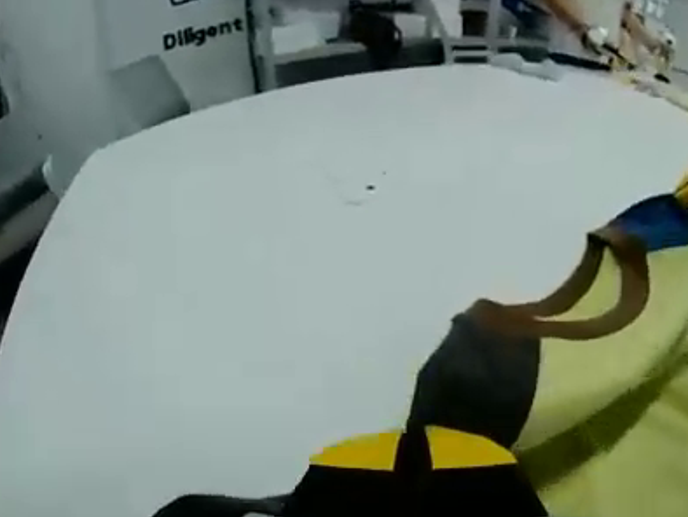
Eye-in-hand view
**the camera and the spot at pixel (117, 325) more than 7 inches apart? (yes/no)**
Yes.

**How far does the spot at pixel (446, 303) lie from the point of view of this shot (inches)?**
Approximately 10.4 inches.

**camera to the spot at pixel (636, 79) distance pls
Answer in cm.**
Approximately 102.9 centimeters.

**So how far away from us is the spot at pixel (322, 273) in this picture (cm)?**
Approximately 30.7 centimeters.

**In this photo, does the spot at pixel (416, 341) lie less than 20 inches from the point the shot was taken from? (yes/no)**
Yes.

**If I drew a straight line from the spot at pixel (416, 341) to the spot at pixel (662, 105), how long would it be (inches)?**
Approximately 46.3 inches.

